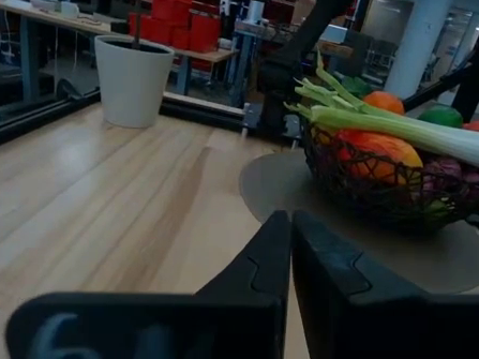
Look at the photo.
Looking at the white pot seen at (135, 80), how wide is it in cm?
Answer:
Probably around 10.8 cm.
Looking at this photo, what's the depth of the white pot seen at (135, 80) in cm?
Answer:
Approximately 57.8 cm.
